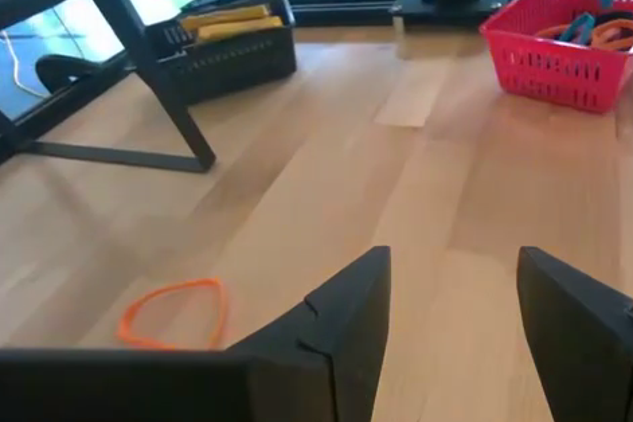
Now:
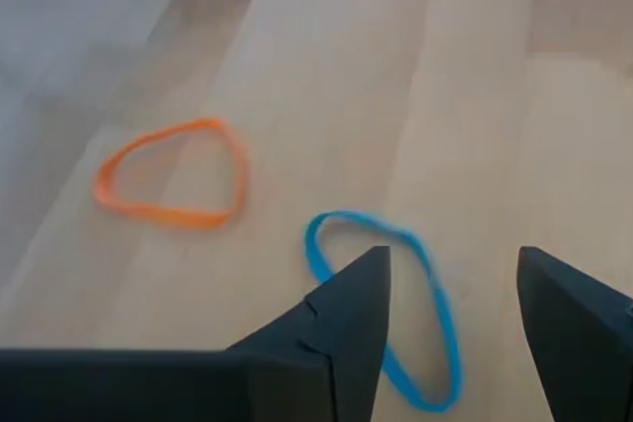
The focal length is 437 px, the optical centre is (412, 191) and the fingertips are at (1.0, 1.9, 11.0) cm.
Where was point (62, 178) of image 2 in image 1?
[98, 315]
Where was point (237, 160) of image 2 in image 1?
[221, 311]
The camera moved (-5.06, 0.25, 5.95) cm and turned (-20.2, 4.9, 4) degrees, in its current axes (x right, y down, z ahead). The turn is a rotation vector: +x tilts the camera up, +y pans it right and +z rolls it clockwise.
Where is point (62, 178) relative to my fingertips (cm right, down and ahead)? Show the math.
Match in image 1: (98, 315)
Lens distortion: small
With the camera's turn undone = (98, 315) rotated by (20.2, -4.9, -4) degrees = (58, 184)
Parallax in y = 184 − 178 = 6 px, too small to triangulate
Depth ≈ 18.5 cm
Right of the camera ≈ -15.0 cm
Down from the camera ≈ -0.6 cm
From the fingertips = (right, down, depth) − fingertips = (-15.0, -0.6, 18.5) − (1.0, 1.9, 11.0) = (-16.0, -2.5, 7.5) cm
Between the fingers? no
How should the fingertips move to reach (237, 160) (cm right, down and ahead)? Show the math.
Match in image 1: (221, 311)
Lens distortion: small
With the camera's turn undone = (221, 311) rotated by (20.2, -4.9, -4) degrees = (187, 170)
Parallax in x = 187 − 237 = -50 px
Pixels from centre = 187 − 412 = -225 px
Depth = (focal length × move right − pixels from centre × move ahead) / parallax = (437 × (-5.06) − (-225) × 5.95) / (-50) = (-2211.22 − (-1338.75)) / (-50) = -872.47 / (-50) = 17.4 cm
Right of the camera = (x − centre x) × depth / focal length = (237 − 412) × 17.4 / 437 = -7.0 cm
Down from the camera = (y − centre y) × depth / focal length = (160 − 191) × 17.4 / 437 = -1.2 cm
From the fingertips = (right, down, depth) − fingertips = (-7.0, -1.2, 17.4) − (1.0, 1.9, 11.0) = (-8.0, -3.1, 6.4) cm
Between the fingers? no
